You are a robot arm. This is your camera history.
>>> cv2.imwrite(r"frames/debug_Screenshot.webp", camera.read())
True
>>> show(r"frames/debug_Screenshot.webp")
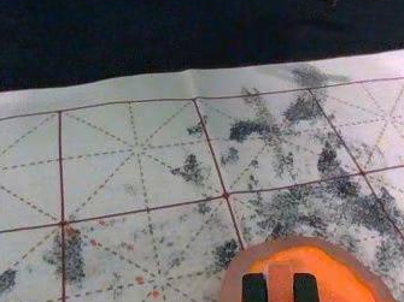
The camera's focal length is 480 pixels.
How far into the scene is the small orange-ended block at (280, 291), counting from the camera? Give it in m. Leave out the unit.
0.150
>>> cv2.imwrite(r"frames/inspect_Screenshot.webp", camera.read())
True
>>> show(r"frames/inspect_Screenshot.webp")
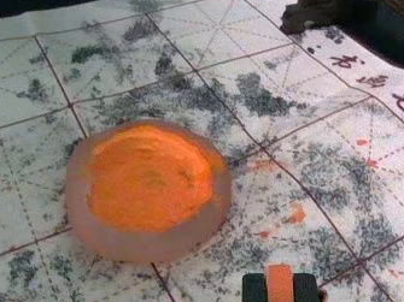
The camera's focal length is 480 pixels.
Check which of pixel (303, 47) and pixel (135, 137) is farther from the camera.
pixel (303, 47)
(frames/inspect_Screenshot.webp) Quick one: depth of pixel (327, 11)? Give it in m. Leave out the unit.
0.416
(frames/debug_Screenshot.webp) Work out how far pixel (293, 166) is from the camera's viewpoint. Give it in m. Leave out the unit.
0.326
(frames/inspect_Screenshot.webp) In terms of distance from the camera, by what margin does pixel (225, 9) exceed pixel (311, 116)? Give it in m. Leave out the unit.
0.113
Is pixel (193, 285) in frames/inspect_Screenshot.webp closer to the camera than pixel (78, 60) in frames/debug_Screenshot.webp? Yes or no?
yes
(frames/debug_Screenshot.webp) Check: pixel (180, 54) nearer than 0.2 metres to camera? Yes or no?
no
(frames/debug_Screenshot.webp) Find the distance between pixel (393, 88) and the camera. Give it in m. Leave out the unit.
0.395
